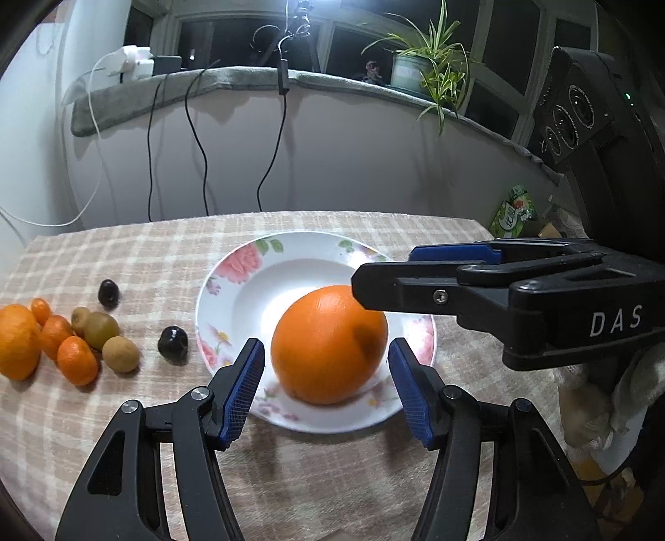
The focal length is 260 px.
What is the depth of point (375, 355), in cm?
13.3
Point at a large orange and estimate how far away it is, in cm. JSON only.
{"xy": [328, 344], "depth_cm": 12.4}
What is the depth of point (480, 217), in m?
0.73
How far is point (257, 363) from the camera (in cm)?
10.8
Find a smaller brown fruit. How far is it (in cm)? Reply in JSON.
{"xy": [121, 353], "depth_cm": 13.1}
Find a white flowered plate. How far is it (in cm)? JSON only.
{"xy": [252, 286], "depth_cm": 20.6}
